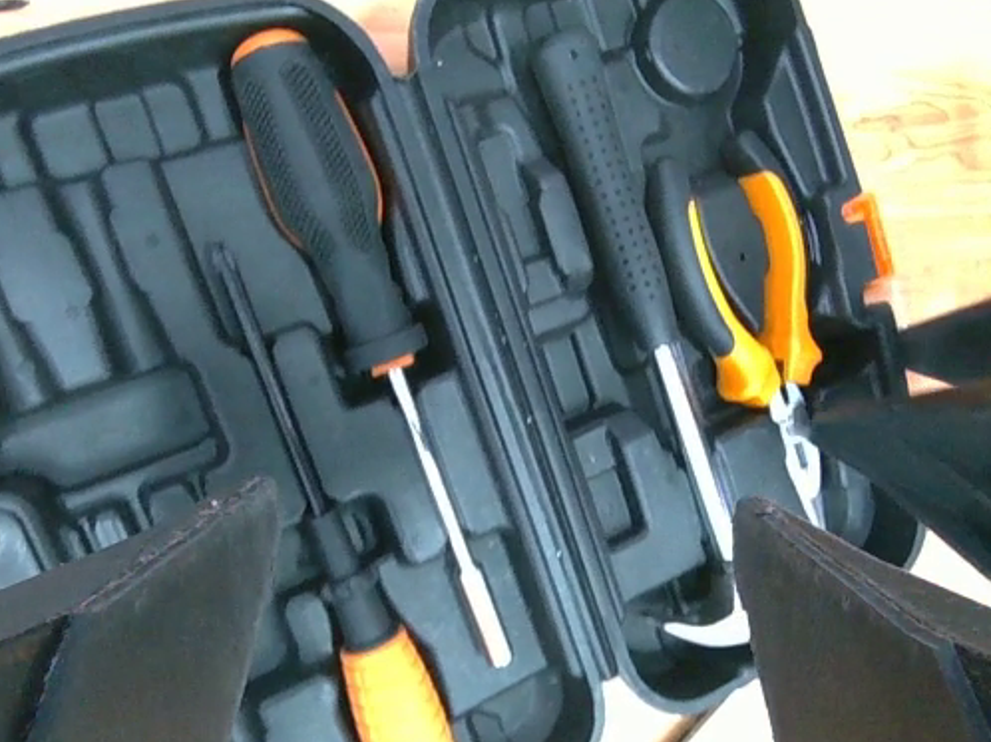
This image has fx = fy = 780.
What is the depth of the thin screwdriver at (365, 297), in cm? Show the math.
True size ~ 19.7 cm
Endpoints: (259, 32), (510, 658)
Size in the image = sqrt((510 - 259)**2 + (658 - 32)**2) = 674 px
Depth = focal length * true size / size in the image = 780 * 19.7 / 674 = 22.8 cm
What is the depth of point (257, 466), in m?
0.218
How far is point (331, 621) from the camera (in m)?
0.230
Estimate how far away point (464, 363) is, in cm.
23.6
